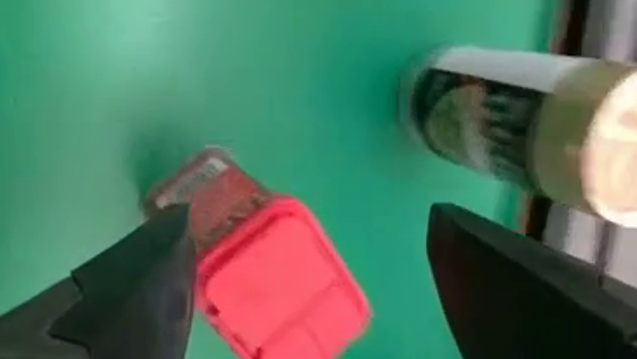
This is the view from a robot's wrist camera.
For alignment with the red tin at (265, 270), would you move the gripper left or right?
left
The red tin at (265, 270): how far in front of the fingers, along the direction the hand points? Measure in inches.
about 2.5 in
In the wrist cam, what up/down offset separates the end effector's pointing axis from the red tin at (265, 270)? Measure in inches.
2.1 in down
